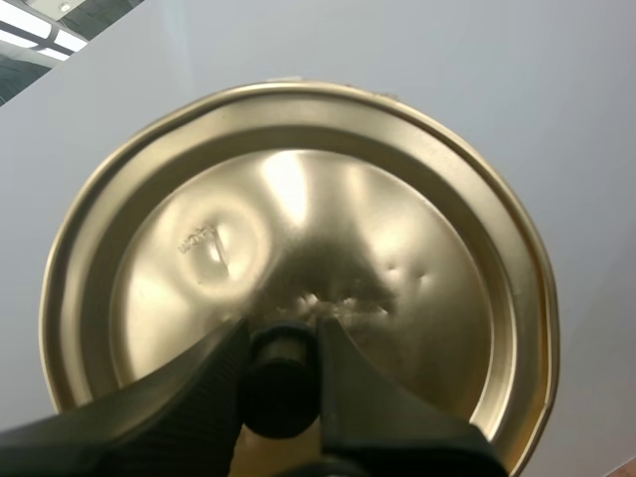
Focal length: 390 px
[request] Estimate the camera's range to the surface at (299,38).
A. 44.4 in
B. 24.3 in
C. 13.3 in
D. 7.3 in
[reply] C
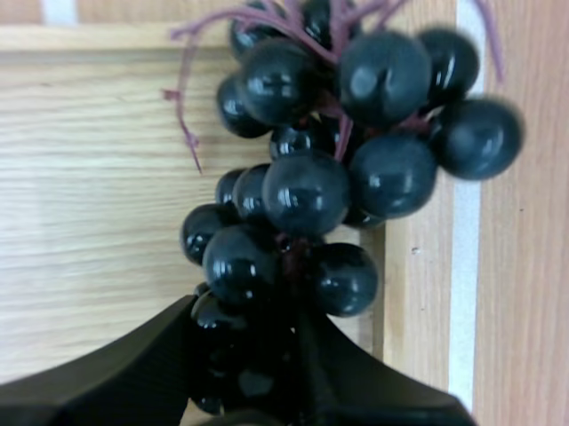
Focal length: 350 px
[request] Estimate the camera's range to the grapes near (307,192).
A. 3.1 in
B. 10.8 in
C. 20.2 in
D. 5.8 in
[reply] A
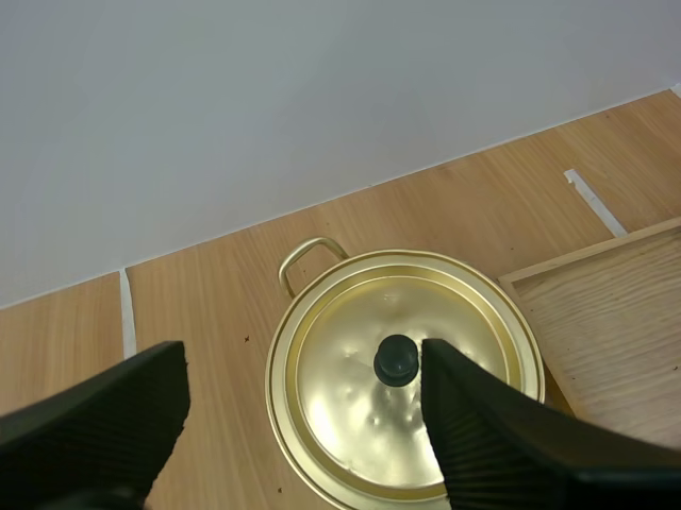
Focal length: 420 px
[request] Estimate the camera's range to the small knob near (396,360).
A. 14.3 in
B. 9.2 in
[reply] B
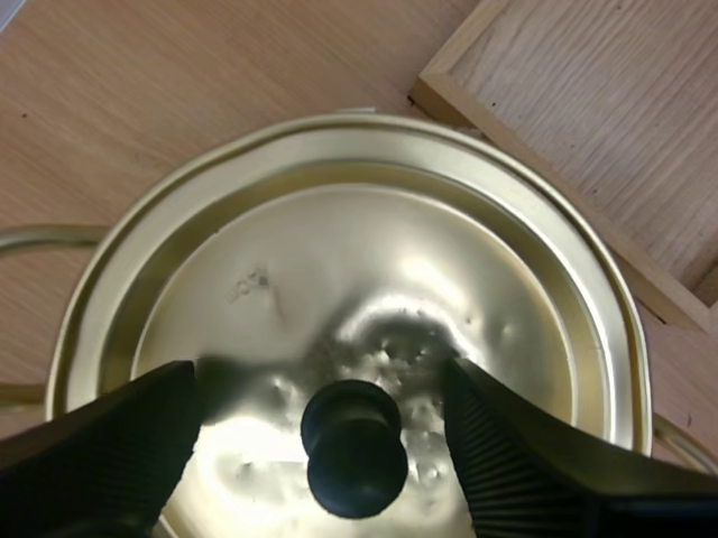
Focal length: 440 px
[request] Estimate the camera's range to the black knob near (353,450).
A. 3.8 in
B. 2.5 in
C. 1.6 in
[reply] A
